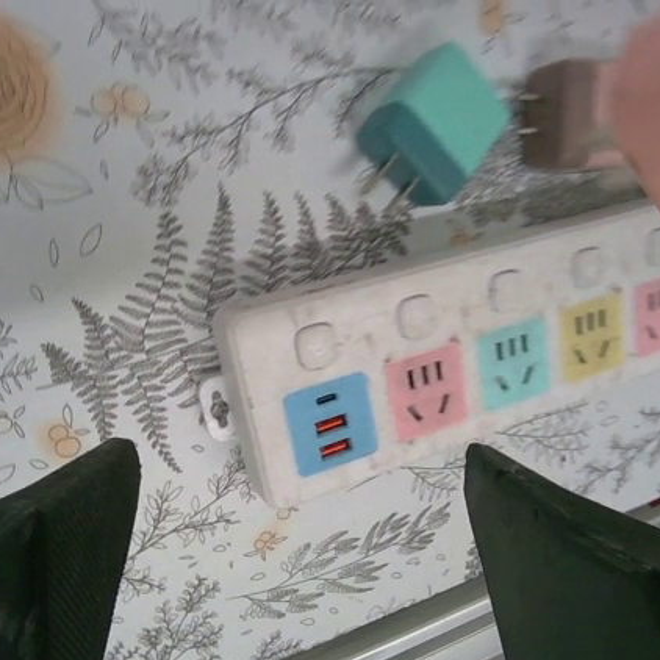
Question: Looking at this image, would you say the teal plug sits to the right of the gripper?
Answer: Yes.

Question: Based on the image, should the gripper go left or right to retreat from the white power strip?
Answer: Left.

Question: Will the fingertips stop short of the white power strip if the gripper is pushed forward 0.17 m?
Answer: No.

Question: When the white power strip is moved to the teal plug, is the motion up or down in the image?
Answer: Up.

